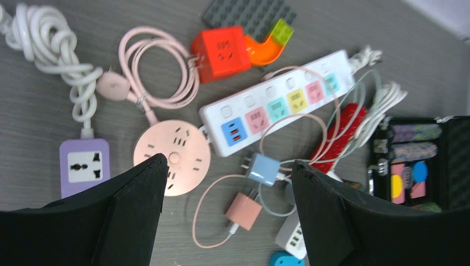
Question: Which direction word would guide someone correctly about where the pink charger @ (x=244, y=210) is relative to the round pink socket @ (x=173, y=156), right or left?
Answer: right

Question: After a quarter turn clockwise of the image, which of the round pink socket @ (x=173, y=156) or the long white power strip lies closer to the left edge?
Answer: the round pink socket

Question: If the pink charger @ (x=244, y=210) were spun around to face directly toward the round pink socket @ (x=173, y=156), which side of the picture would it be facing, right or left?
Answer: left

Question: If the gripper moved a little to the right in this view, would it get closer to the long white power strip?
Answer: yes

Question: Would you disagree or agree with calling it a mistake to say the long white power strip is left of the gripper from the camera's view?
Answer: agree

